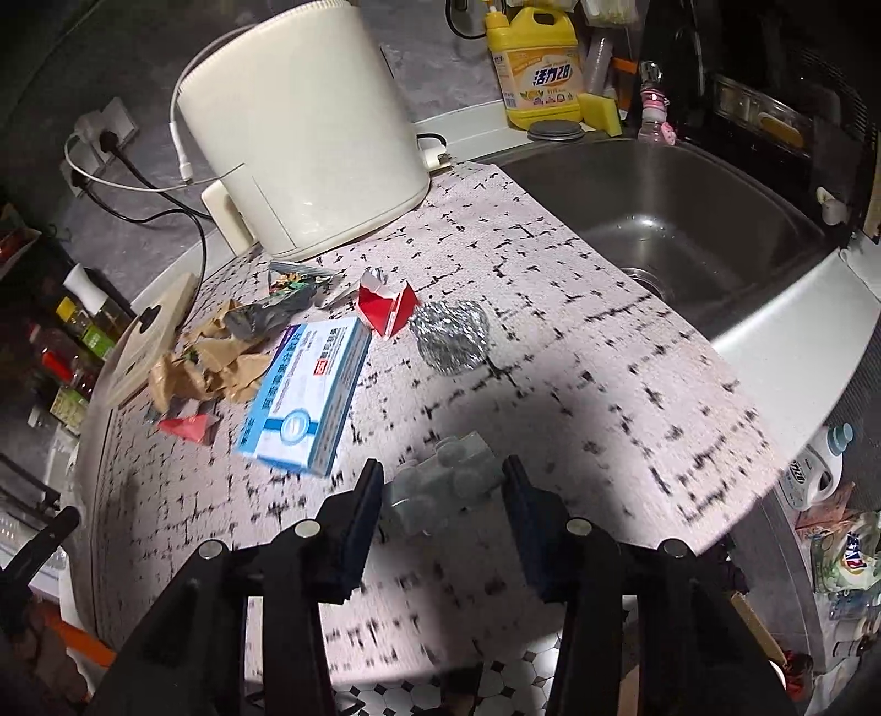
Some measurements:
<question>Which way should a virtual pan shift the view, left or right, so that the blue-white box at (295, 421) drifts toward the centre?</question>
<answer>left</answer>
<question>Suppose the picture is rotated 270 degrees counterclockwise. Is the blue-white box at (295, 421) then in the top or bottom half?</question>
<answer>top</answer>
